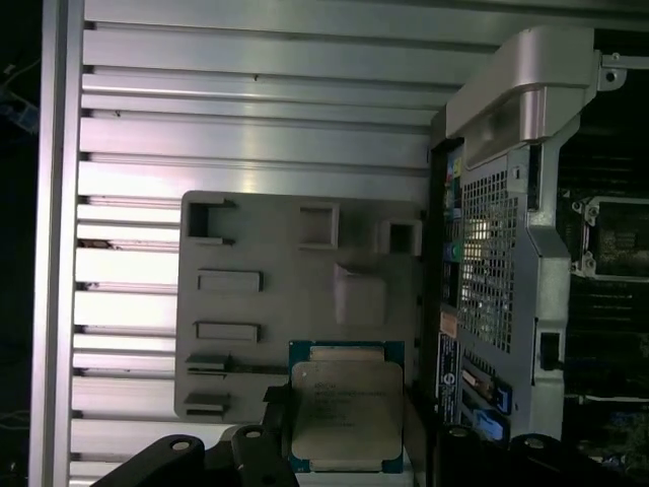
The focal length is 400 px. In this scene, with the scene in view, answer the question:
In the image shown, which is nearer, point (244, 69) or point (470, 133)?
point (470, 133)

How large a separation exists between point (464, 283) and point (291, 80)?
23.4 cm

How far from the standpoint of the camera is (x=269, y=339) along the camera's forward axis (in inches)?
14.30

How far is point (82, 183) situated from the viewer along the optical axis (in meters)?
0.361

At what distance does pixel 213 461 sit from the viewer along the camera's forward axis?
4.00 inches

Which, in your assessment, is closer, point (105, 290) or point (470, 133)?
point (470, 133)

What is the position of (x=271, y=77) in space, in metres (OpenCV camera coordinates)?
(-0.048, -0.156, 0.365)

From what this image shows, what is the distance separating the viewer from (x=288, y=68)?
1.195 feet

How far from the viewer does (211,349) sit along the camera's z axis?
1.181 feet

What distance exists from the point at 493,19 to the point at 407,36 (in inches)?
3.24

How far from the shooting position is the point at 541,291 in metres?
0.205

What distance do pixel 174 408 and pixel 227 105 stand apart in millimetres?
278

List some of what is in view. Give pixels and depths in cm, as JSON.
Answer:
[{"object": "tray", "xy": [255, 233], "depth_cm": 36.1}, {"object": "cpu", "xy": [345, 412], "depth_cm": 14.8}]

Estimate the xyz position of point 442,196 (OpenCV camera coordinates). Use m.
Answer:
(0.104, -0.046, 0.351)

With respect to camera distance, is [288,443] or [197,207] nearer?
[288,443]

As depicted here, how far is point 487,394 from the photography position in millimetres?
261

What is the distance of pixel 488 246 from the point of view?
267 mm

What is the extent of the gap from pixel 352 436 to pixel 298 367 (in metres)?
0.032
